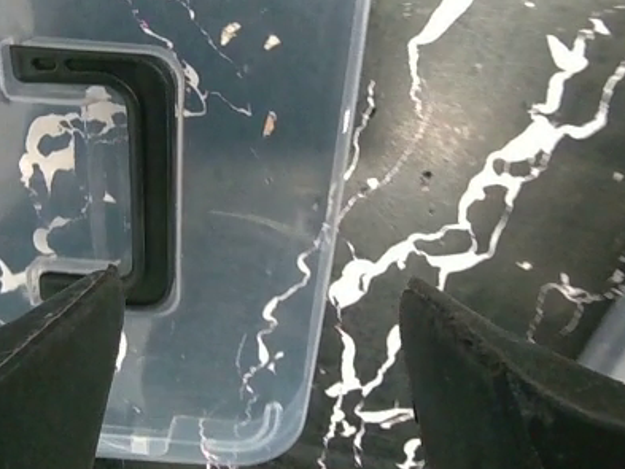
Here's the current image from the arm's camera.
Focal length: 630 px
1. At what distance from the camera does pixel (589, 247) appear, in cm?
approximately 20.9 cm
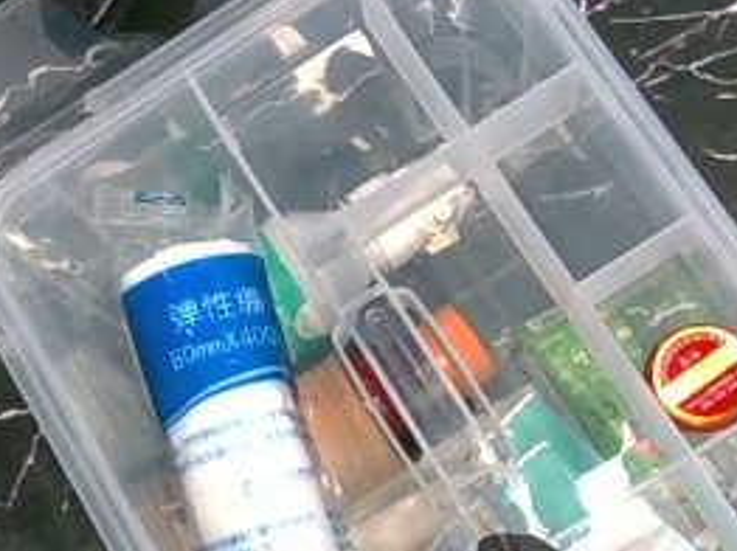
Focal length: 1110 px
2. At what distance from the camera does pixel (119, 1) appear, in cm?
approximately 32.5 cm
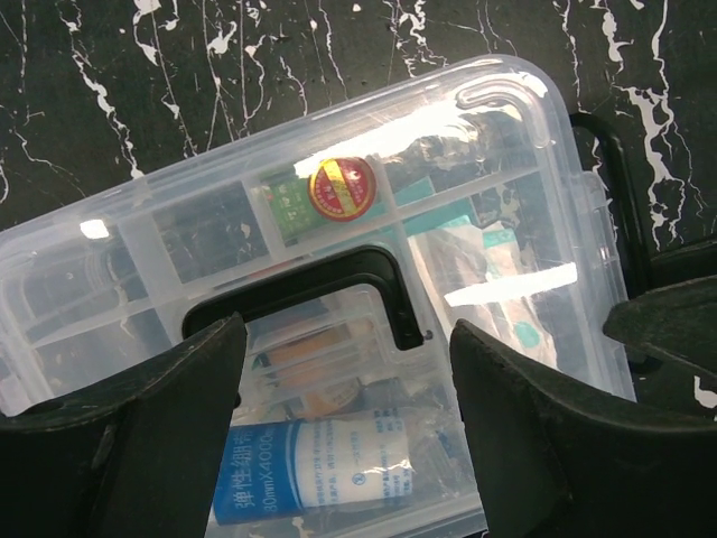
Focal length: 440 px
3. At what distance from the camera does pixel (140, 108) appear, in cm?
approximately 26.0 cm
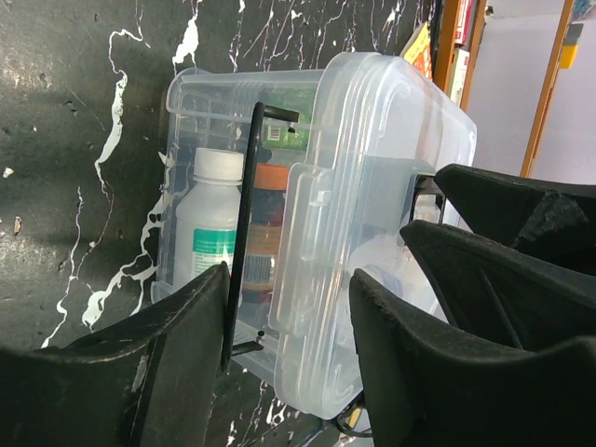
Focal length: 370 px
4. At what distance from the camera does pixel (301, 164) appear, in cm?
approximately 14.2 cm
